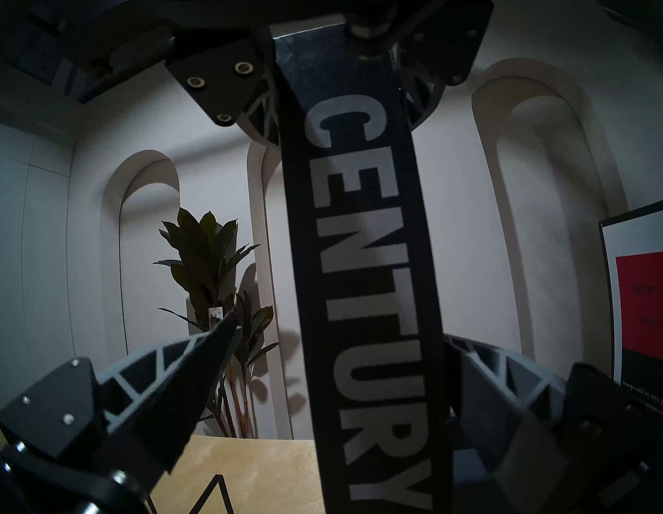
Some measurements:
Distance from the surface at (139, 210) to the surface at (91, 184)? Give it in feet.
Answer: About 1.6 ft
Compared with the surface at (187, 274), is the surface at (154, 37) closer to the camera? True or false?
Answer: False
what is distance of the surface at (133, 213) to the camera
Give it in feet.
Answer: About 6.4 ft
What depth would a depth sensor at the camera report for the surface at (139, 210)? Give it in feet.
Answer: About 6.3 ft
